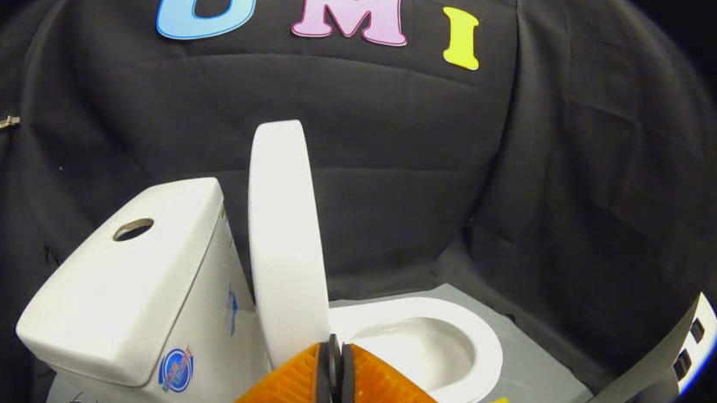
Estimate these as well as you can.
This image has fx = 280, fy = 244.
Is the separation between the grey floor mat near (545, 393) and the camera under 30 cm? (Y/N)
N.
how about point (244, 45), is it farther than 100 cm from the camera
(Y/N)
N.
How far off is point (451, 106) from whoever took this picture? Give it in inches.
36.0 in.
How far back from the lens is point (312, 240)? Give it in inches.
5.4 in.
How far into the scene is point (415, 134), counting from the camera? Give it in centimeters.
90.8 cm.
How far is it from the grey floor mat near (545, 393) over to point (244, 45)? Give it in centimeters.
154.2 cm.
